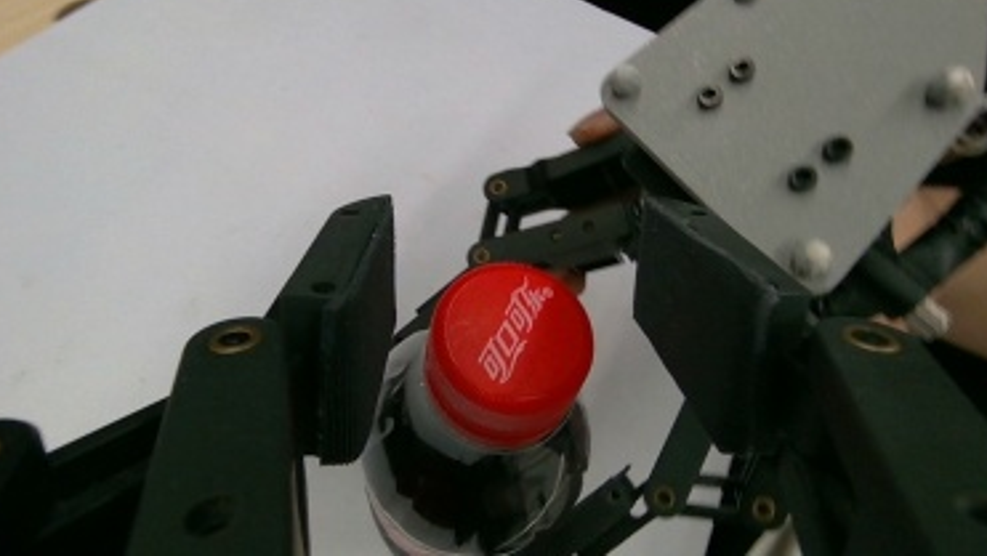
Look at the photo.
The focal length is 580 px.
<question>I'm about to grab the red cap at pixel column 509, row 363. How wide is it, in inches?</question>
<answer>1.2</answer>
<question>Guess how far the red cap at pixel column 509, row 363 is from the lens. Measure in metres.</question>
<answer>0.109</answer>
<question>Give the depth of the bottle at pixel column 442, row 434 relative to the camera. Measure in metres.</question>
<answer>0.128</answer>
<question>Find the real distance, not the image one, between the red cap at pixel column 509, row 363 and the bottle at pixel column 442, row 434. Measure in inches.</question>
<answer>1.2</answer>
